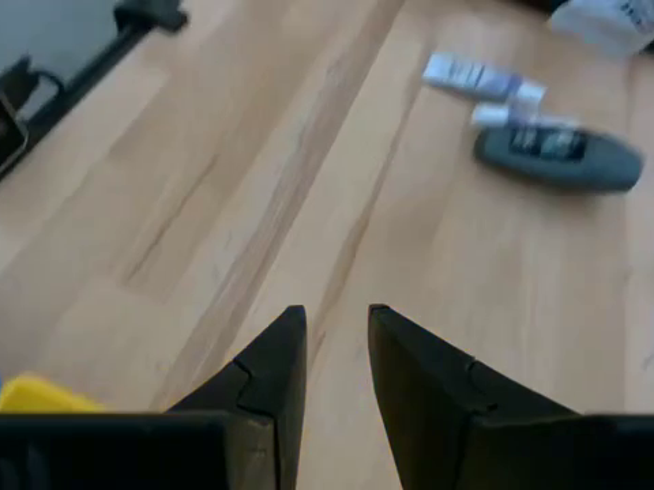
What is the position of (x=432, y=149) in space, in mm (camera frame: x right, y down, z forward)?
(84, -77, 361)

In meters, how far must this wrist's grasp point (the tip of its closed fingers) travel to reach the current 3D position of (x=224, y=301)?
0.17

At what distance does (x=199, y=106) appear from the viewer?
13.16 inches

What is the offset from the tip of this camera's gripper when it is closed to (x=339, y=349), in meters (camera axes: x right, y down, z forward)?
(0.005, 0.042, 0.152)

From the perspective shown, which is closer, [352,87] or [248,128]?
[248,128]

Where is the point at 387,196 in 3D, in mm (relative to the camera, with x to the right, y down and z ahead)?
(43, -35, 327)

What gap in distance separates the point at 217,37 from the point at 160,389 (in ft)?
0.98

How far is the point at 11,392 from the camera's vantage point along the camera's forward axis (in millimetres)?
163

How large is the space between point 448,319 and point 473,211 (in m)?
0.09

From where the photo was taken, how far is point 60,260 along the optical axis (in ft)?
0.83

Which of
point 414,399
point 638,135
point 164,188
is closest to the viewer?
point 414,399

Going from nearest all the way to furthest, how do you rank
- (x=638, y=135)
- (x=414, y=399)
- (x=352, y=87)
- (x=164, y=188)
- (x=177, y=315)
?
(x=414, y=399)
(x=177, y=315)
(x=164, y=188)
(x=352, y=87)
(x=638, y=135)

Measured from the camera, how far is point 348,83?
1.249 feet

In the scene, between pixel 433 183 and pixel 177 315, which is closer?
pixel 177 315

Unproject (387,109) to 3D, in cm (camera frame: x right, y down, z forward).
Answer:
(5.0, -11.3, 37.4)

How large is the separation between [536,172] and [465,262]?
0.323 ft

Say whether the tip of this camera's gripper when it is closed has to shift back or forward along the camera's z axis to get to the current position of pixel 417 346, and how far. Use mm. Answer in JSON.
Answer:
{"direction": "back", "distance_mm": 28}

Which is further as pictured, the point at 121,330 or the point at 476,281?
the point at 476,281

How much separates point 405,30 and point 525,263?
25.7 cm

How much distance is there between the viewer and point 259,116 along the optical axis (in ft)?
1.12

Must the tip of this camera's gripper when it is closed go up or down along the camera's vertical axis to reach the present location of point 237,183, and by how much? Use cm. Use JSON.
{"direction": "up", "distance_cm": 6.3}

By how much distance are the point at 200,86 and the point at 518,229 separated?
0.877 feet

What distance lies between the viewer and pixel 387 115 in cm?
37.0

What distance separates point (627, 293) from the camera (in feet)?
1.07

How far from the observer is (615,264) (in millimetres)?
338

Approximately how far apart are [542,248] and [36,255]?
340 millimetres

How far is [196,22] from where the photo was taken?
0.38m
